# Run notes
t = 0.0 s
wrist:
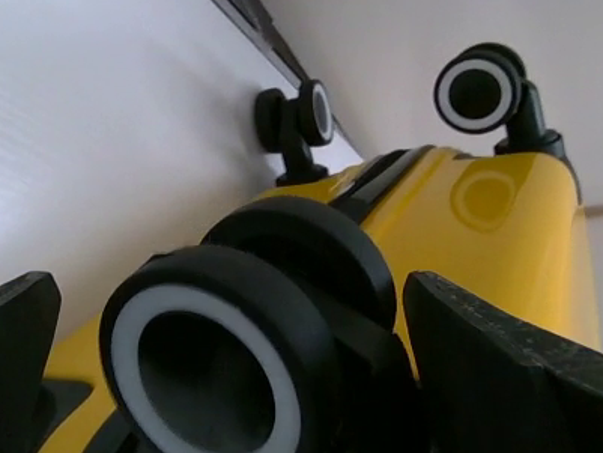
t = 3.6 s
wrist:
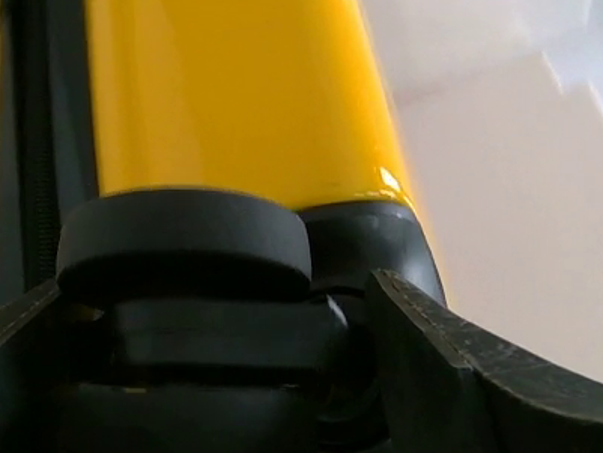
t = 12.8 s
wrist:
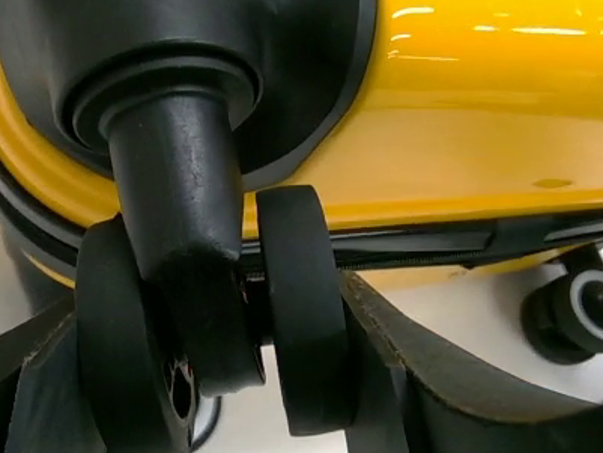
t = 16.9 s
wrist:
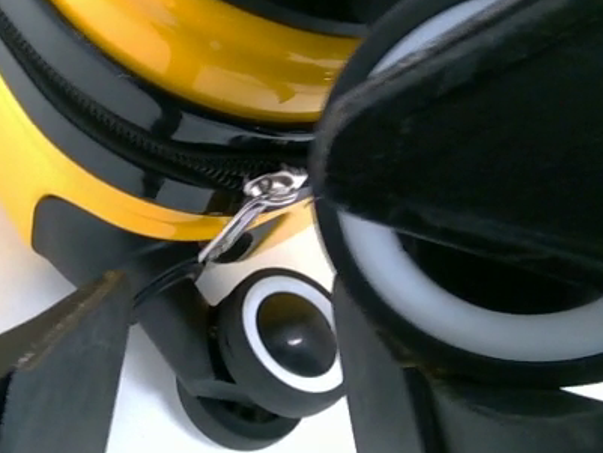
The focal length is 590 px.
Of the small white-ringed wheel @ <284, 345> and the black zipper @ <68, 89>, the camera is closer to the black zipper.
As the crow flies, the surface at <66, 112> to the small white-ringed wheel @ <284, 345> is 98 mm.
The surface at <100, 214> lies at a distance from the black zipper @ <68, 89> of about 42 mm.
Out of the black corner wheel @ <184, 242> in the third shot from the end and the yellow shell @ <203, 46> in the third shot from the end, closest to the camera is the black corner wheel.
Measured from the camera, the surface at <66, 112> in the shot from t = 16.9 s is 133 mm away.
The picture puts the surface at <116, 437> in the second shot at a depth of 98 mm.
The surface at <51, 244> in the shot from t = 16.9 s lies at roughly 182 mm from the camera.
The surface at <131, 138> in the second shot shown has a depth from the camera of 221 mm.
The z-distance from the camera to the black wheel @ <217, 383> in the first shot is 121 mm.
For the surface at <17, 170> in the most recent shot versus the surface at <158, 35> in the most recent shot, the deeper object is the surface at <17, 170> in the most recent shot.
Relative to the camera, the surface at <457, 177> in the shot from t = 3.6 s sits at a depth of 885 mm.
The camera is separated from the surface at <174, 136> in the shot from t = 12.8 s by 94 mm.
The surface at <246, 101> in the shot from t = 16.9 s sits 126 mm from the camera.
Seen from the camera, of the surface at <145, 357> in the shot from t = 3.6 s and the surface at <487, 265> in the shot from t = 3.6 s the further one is the surface at <487, 265> in the shot from t = 3.6 s.
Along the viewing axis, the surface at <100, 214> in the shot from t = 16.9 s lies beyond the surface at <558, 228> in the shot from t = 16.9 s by 105 mm.
